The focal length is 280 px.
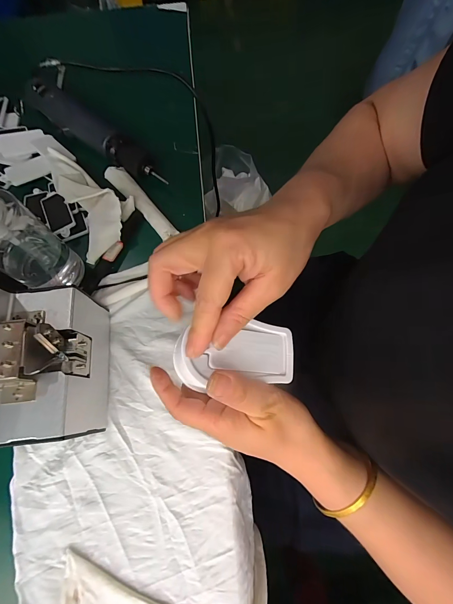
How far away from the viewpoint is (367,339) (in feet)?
1.30

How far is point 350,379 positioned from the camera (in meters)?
0.39

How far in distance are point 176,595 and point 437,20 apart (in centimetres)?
138.3

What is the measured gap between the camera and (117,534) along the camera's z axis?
25.6 centimetres

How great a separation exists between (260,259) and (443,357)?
0.32 metres

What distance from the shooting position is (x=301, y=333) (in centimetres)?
42.0

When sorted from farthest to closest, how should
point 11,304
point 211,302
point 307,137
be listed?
point 307,137 > point 11,304 > point 211,302

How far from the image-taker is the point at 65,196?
1.146ft

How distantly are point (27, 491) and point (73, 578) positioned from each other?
86 mm

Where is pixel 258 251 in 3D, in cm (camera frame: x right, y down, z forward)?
(2.1, -3.3, 18.5)

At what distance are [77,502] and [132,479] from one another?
53 millimetres

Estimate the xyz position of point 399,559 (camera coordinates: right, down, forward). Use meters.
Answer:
(0.135, 0.202, 0.222)

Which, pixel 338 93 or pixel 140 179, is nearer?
pixel 140 179

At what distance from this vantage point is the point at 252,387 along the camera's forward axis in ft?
0.67

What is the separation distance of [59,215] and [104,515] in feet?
1.09

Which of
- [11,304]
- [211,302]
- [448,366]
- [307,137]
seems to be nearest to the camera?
[211,302]

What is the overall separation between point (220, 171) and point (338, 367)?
756 millimetres

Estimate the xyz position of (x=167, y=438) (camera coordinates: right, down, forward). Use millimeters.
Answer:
(-59, 136, 281)

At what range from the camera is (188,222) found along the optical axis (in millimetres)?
362

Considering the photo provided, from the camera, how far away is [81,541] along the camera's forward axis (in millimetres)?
256

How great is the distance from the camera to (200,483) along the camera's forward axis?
0.882ft

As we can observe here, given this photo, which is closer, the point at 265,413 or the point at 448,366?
the point at 265,413
